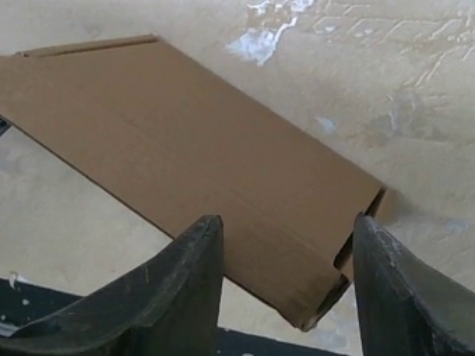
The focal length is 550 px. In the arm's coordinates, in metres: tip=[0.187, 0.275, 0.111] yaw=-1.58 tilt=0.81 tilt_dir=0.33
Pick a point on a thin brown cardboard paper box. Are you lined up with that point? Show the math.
Thin brown cardboard paper box: at (132, 112)
Spot straight below the gripper: (341, 190)
Error right in the picture ≈ -0.064 m
Error up in the picture ≈ 0.029 m
Picture right, in the arm's axes = (cos(yaw), sin(yaw)) = (cos(-1.58), sin(-1.58)) = (-0.009, -1.000)
Picture up, in the arm's axes = (-sin(yaw), cos(yaw)) = (1.000, -0.009)
Move = error right × picture right + error up × picture up = -0.064 × (-0.009, -1.000) + 0.029 × (1.000, -0.009) = (0.030, 0.064) m
New position = tip + move = (0.187, 0.275) + (0.030, 0.064) = (0.217, 0.339) m
Distance to move = √(0.030² + 0.064²) = 0.071 m
Lined up (within 0.02 m)? 0.071 ≥ 0.02, so no
